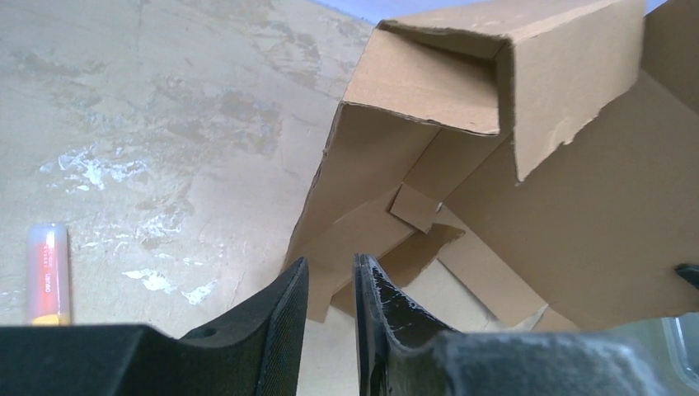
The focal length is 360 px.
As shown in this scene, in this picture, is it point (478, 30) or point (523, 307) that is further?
point (523, 307)

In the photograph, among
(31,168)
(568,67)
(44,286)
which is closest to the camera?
(568,67)

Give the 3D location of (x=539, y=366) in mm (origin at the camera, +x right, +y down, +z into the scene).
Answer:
(17, 15, 32)

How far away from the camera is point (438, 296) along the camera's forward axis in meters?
0.429

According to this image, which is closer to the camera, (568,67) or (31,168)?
(568,67)

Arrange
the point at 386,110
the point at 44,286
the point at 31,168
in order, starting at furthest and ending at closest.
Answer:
the point at 31,168 > the point at 44,286 > the point at 386,110

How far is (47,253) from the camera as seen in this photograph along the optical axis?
268 mm

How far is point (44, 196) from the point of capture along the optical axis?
292 mm

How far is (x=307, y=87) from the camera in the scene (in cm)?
47.5

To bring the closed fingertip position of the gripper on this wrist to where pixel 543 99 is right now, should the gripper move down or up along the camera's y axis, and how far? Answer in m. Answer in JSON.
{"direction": "up", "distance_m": 0.067}

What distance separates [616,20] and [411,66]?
0.135 meters

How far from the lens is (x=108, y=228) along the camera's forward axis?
0.996 feet

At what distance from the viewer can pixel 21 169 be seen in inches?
11.53

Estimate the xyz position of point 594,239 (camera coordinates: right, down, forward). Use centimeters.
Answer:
(23.5, 3.8, 34.4)

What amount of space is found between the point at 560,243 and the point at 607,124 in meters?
0.147

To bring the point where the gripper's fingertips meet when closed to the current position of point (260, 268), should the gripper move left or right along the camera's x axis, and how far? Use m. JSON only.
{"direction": "left", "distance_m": 0.085}

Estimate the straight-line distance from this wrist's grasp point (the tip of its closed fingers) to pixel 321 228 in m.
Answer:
0.235

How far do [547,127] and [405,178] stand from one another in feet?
0.954

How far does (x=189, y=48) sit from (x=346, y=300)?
0.344 m

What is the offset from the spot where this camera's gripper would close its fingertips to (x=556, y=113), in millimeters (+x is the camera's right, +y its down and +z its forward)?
(101, -65, 14)

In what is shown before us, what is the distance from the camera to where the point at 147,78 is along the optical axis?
37.6 centimetres

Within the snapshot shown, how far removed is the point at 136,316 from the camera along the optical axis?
0.942 feet

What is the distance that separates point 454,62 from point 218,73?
35.1cm

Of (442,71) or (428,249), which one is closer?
(442,71)

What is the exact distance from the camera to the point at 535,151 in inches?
6.06

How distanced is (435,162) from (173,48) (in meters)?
0.331

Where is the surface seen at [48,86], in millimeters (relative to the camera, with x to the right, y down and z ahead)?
(-288, -108, 329)
